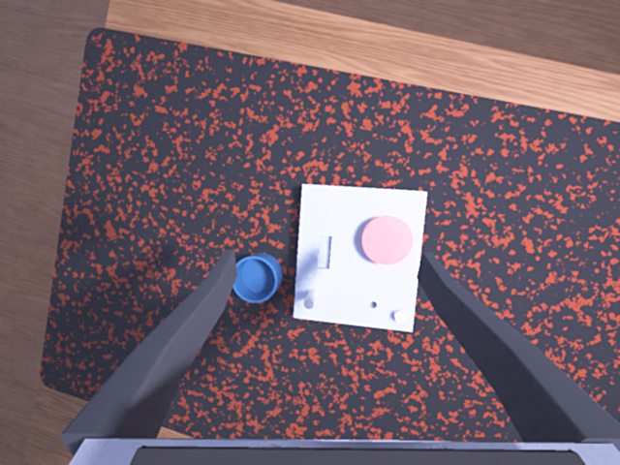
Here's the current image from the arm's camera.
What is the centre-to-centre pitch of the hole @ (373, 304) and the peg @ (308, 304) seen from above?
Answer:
Approximately 2 inches.
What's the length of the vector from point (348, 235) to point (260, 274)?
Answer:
Approximately 4 inches.
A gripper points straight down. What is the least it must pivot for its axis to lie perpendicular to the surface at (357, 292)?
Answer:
Approximately 0 deg.
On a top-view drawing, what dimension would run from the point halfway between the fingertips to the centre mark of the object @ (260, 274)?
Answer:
Approximately 3 inches.
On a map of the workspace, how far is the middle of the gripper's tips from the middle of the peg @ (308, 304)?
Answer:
Approximately 2 inches.
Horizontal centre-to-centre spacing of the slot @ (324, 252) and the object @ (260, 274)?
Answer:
Approximately 3 inches.
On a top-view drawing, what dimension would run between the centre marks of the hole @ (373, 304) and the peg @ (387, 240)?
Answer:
Approximately 2 inches.
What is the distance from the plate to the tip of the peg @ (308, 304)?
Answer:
Approximately 1 inch.
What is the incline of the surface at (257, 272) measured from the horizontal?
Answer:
Approximately 0 deg.
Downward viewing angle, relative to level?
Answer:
Approximately 81 deg.
